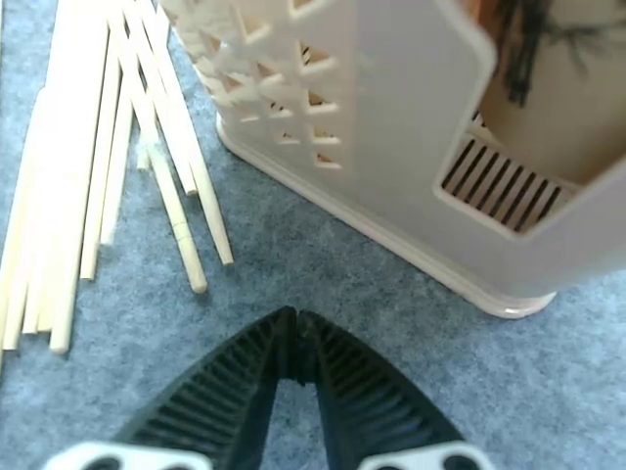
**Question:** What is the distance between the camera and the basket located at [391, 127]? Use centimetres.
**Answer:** 9.7 centimetres

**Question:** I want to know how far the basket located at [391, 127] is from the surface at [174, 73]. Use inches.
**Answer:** 5.0 inches

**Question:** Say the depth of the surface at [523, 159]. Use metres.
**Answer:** 0.092 metres

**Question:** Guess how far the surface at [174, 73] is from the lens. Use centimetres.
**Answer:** 18.7 centimetres

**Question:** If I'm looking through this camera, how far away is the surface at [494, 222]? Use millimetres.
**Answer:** 109 millimetres

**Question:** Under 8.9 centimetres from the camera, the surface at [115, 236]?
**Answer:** no

